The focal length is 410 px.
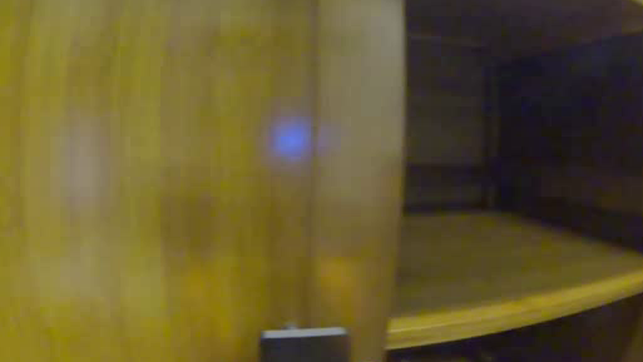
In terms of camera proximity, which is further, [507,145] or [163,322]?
[507,145]

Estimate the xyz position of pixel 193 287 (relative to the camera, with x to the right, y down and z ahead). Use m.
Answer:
(-0.048, 0.046, 0.142)

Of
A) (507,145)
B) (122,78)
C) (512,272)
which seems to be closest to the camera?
(122,78)

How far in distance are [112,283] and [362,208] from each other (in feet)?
0.337

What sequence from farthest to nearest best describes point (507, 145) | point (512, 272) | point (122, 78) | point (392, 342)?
1. point (507, 145)
2. point (512, 272)
3. point (392, 342)
4. point (122, 78)

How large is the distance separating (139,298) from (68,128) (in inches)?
3.10

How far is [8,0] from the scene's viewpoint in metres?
0.108

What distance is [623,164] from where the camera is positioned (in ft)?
0.943

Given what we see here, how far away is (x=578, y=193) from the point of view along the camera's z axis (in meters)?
0.354

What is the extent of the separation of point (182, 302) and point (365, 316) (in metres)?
0.074

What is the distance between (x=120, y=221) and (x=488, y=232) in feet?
1.130

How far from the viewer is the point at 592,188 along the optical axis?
332 millimetres

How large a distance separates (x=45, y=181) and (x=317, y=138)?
0.343 feet

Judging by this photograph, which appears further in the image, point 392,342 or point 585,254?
point 585,254

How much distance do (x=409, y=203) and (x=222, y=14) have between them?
435mm

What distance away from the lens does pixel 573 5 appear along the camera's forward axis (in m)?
0.218

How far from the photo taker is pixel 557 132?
0.388 meters

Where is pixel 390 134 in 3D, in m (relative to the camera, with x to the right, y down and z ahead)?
(0.026, -0.019, 0.147)

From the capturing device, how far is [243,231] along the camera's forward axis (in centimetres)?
14.2

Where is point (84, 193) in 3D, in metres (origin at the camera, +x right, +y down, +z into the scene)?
(-0.086, 0.006, 0.128)

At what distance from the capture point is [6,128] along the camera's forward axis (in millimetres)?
118

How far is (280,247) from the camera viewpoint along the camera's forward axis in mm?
146

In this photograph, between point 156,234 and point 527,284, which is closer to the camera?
point 156,234
